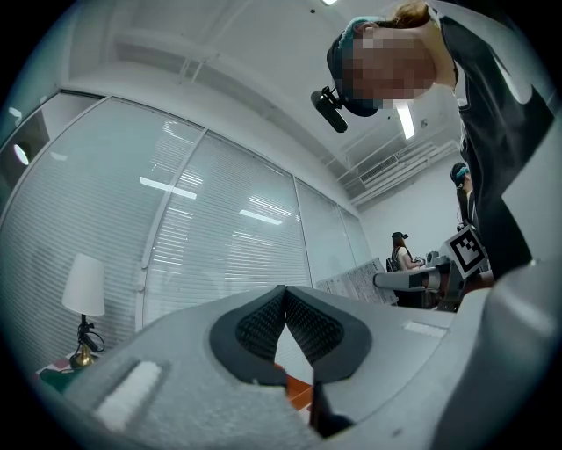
Find the distance between the surface at (213, 275) and the camera. Use inches. 24.0 inches
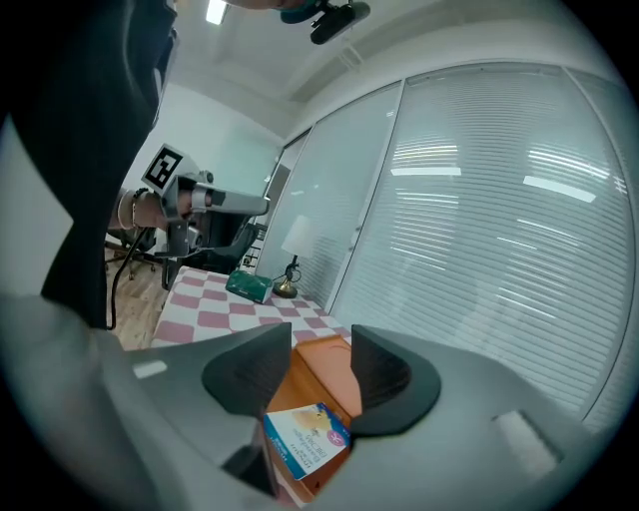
Find the distance between the surface at (243, 250) and the camera. Use inches. 41.7 inches
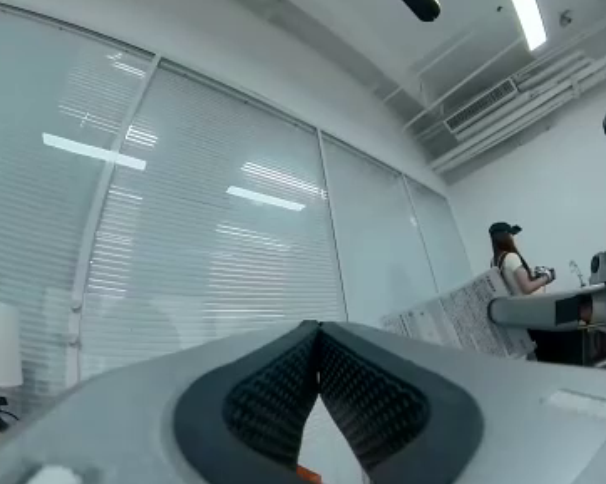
Find the distance between the surface at (101, 300) and the camera. Use inches. 25.8 inches
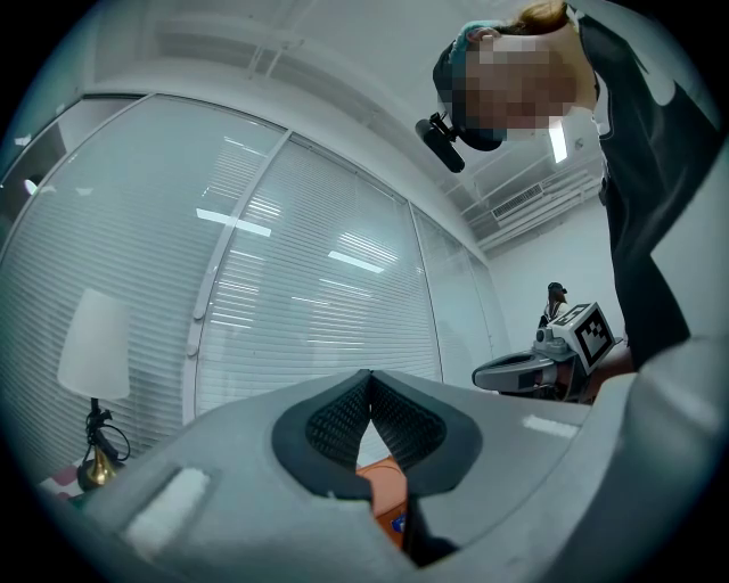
Find the distance between the surface at (493, 188) and the camera. Use inches. 90.8 inches
